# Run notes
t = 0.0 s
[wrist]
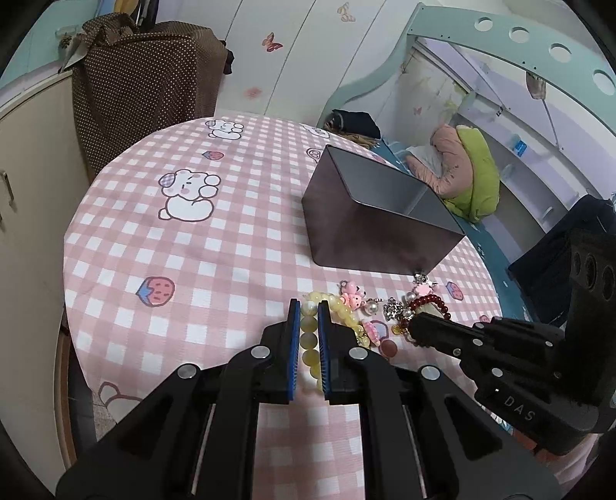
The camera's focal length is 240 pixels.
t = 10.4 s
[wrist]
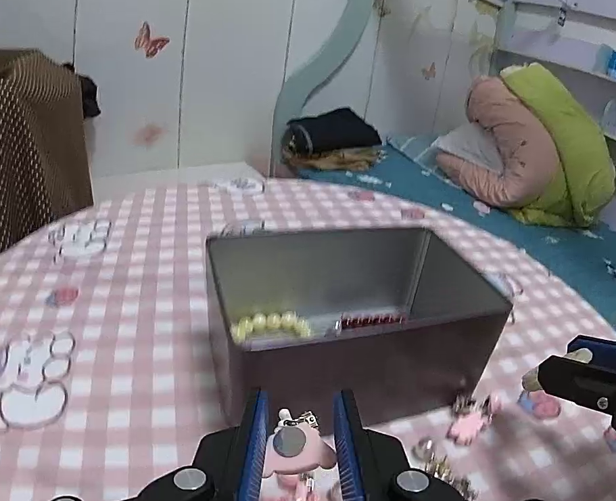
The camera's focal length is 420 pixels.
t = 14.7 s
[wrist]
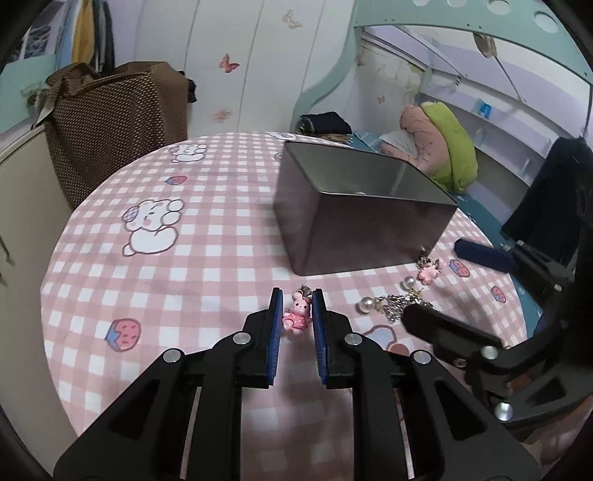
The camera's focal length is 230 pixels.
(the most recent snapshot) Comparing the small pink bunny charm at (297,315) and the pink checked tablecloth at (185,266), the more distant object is the pink checked tablecloth.
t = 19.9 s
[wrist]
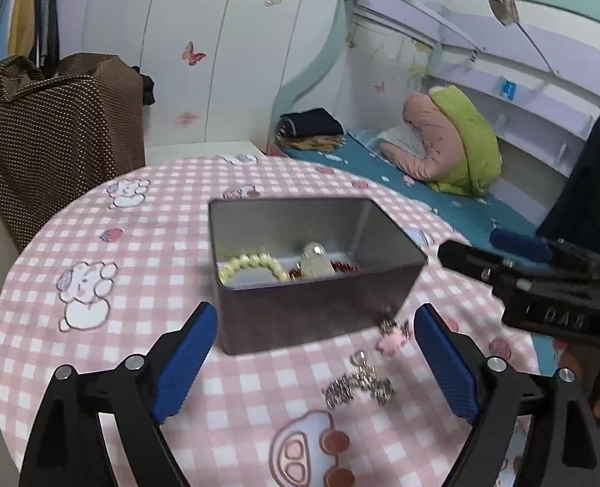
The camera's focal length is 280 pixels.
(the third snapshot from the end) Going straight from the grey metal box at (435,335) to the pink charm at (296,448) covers nine centimetres.
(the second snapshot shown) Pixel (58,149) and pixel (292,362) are eighty-seven centimetres apart.
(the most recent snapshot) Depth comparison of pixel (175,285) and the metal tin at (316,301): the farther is pixel (175,285).
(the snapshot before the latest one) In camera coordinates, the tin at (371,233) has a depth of fifteen centimetres.
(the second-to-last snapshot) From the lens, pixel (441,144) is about one hundred twelve centimetres away.
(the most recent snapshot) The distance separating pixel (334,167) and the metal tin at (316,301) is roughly one hundred nineteen centimetres.
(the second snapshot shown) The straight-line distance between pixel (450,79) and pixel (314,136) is eighty-nine centimetres.
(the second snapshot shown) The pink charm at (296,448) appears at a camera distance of twelve centimetres.
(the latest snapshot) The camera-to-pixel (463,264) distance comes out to fourteen centimetres.
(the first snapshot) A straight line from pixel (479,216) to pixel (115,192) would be one hundred seventy-one centimetres long.
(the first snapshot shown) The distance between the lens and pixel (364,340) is fifteen centimetres.
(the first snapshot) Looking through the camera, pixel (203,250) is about sixteen centimetres away.
